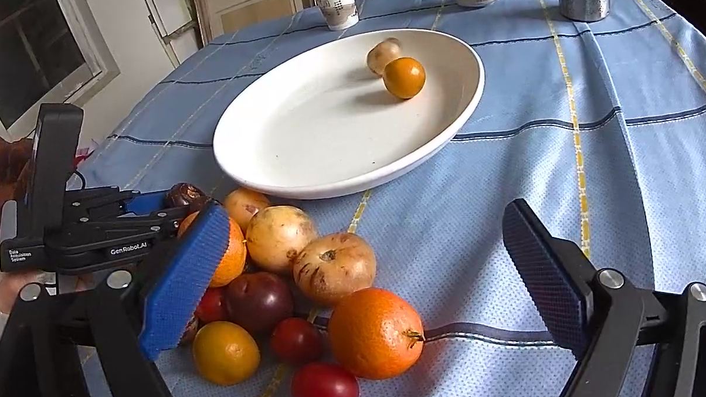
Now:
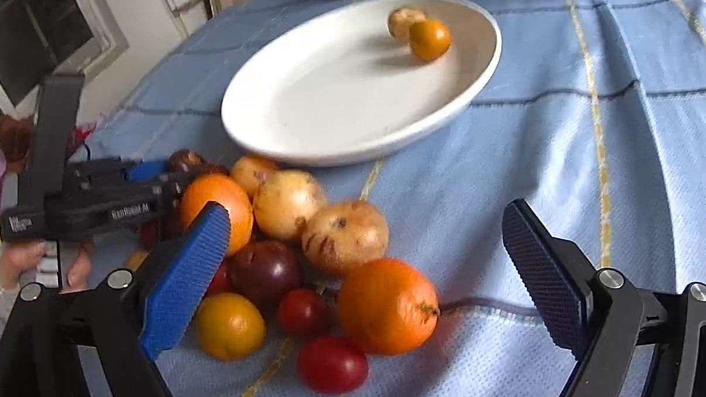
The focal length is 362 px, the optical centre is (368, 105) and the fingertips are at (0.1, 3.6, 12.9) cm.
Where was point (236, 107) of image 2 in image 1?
[228, 141]
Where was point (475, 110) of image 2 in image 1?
[459, 143]
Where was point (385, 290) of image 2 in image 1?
[373, 318]
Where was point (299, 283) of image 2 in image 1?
[292, 312]
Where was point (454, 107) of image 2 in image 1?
[439, 140]
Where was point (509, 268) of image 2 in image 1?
[493, 294]
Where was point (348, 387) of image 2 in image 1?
out of view
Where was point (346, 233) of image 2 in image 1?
[335, 264]
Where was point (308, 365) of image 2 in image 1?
[301, 389]
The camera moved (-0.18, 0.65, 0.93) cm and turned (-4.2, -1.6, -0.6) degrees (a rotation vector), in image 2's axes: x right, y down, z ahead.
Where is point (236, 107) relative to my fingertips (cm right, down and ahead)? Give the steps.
Match in image 1: (228, 141)
Lens distortion: small
Without the rotation = (228, 141) rotated by (4.2, 1.6, 0.6) degrees = (240, 113)
Parallax in y = 113 − 107 = 6 px, too small to triangulate
Estimated depth ≈ 31.4 cm
Right of the camera ≈ -12.0 cm
Down from the camera ≈ 0.2 cm
From the fingertips = (right, down, depth) − fingertips = (-12.0, 0.2, 31.4) − (0.1, 3.6, 12.9) = (-12.1, -3.4, 18.5) cm
If I closed now, would that point be between the fingertips? no
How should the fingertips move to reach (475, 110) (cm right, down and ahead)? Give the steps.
Match in image 1: (459, 143)
Lens distortion: small
Without the rotation = (459, 143) rotated by (4.2, 1.6, 0.6) degrees = (469, 118)
Parallax in y = 118 − 110 = 8 px, too small to triangulate
Estimated depth ≈ 26.6 cm
Right of the camera ≈ 8.1 cm
Down from the camera ≈ 0.4 cm
From the fingertips = (right, down, depth) − fingertips = (8.1, 0.4, 26.6) − (0.1, 3.6, 12.9) = (8.0, -3.2, 13.7) cm
If I closed now, would that point be between the fingertips? no
